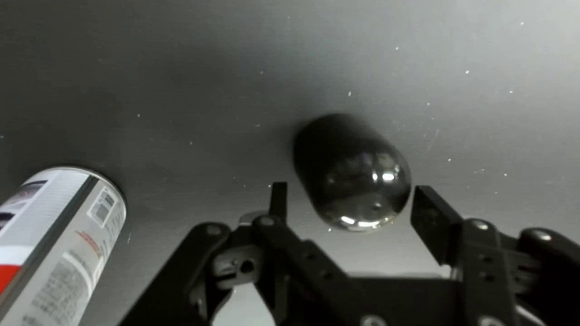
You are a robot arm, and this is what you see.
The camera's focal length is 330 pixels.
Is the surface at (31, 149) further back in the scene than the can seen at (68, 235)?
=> yes
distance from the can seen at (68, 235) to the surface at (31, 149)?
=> It comes to 6.8 centimetres.
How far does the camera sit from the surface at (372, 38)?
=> 17.4 centimetres.
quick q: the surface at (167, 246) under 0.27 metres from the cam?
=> yes
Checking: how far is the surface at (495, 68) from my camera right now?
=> Depth: 19.5 centimetres.
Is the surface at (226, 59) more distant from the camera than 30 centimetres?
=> no
